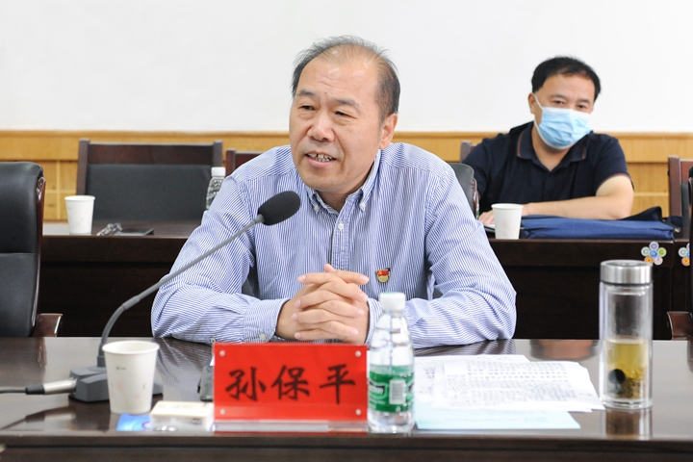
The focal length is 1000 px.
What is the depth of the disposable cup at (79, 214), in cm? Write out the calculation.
Endpoints: (79, 194), (79, 235)
True size ≈ 10.1 cm
Size in pixels = 235 − 194 = 41 px
Distance = focal length × true size ÷ size in pixels = 1000 × 10.1 ÷ 41 = 246.3 cm
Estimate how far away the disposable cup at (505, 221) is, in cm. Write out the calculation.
Endpoints: (507, 203), (507, 239)
True size ≈ 8.7 cm
Size in pixels = 239 − 203 = 36 px
Distance = focal length × true size ÷ size in pixels = 1000 × 8.7 ÷ 36 = 241.7 cm
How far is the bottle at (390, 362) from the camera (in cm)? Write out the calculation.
Endpoints: (390, 292), (390, 433)
True size ≈ 17.9 cm
Size in pixels = 433 − 292 = 141 px
Distance = focal length × true size ÷ size in pixels = 1000 × 17.9 ÷ 141 = 127.0 cm
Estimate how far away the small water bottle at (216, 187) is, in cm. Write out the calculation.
Endpoints: (215, 166), (207, 209)
True size ≈ 10.9 cm
Size in pixels = √((215 − 207)² + (209 − 166)²) = 44 px
Distance = focal length × true size ÷ size in pixels = 1000 × 10.9 ÷ 44 = 247.7 cm
